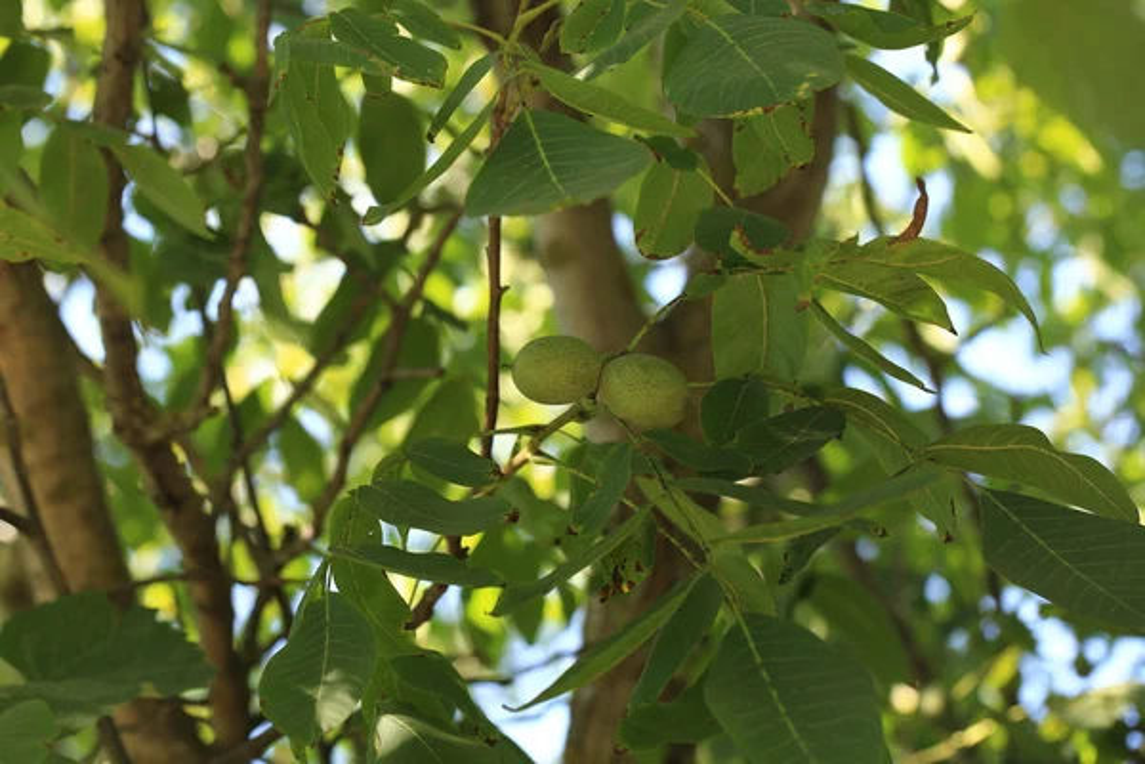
Query: Say the depth of the green walnut at (556, 369). Give it in centimetres. Tell me briefly.
Result: It's roughly 100.0 centimetres from the lens.
Query: If I'm looking through this camera, how far away is the dark green leaf at (1035, 466)? Give it in centimetres. Tell me briefly.
Result: Roughly 95.7 centimetres from the viewpoint.
Query: Judging by depth only, is the green leaf at (834, 510) nearer to the viewer than the twig at (376, 390)? (yes/no)
Result: yes
Query: Need the camera-distance difference: the spot at pixel (157, 442) minus the spot at pixel (323, 615). Give it in centimetres. Tell me briefly.
Result: Depth difference is 39.3 centimetres.
